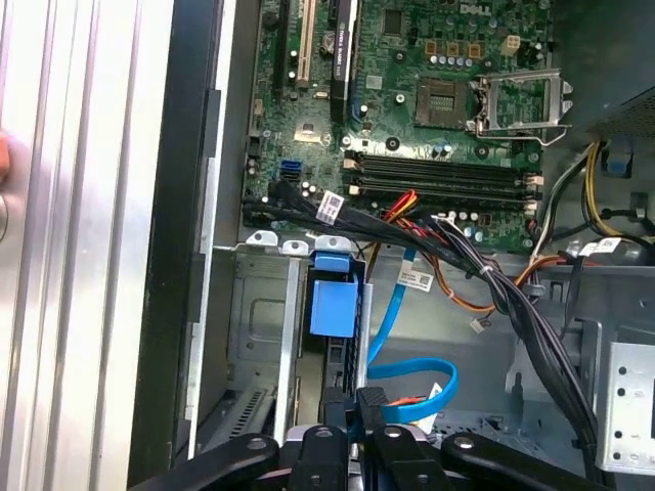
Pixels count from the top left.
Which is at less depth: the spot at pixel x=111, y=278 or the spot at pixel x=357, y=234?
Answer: the spot at pixel x=357, y=234
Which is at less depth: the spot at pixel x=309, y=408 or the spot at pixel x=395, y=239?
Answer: the spot at pixel x=309, y=408
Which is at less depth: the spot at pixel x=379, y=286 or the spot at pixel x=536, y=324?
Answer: the spot at pixel x=536, y=324
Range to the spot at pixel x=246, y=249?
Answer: roughly 20.8 cm
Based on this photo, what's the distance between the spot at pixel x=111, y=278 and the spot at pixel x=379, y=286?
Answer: roughly 23.6 cm
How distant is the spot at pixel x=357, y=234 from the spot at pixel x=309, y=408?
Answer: roughly 11.9 cm
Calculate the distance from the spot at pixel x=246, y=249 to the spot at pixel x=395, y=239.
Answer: roughly 10.8 cm
